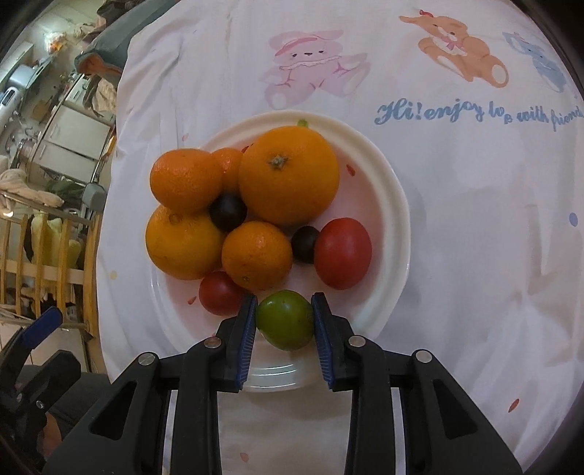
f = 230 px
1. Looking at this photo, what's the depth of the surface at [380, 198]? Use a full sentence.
From the lens, the surface at [380, 198] is about 5 inches away.
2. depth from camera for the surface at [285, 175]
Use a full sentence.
The surface at [285, 175] lies at roughly 4 inches from the camera.
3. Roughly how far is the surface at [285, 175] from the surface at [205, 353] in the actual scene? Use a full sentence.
distance from the surface at [285, 175] to the surface at [205, 353] is roughly 3 inches
